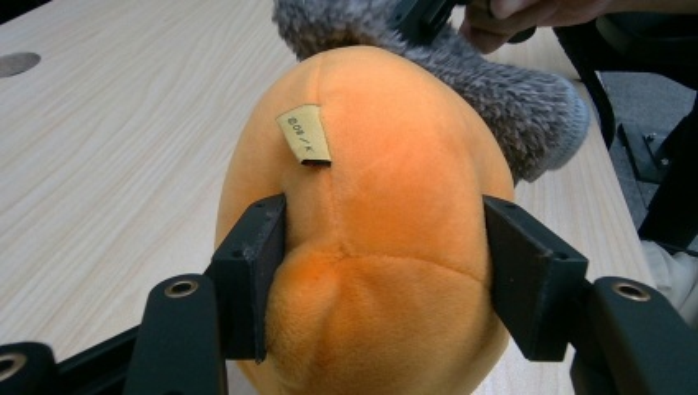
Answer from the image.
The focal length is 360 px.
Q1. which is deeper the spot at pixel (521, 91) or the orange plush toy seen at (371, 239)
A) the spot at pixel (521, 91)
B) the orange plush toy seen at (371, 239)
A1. A

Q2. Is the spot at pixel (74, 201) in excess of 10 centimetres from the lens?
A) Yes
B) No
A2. A

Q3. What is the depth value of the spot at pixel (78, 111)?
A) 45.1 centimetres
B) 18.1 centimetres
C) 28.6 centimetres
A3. C

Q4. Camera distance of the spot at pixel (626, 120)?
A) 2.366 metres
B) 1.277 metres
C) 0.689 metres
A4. B

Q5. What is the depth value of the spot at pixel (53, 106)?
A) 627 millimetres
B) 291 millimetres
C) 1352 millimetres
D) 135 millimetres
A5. B

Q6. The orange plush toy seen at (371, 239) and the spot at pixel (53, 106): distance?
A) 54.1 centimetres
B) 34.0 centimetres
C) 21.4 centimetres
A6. B

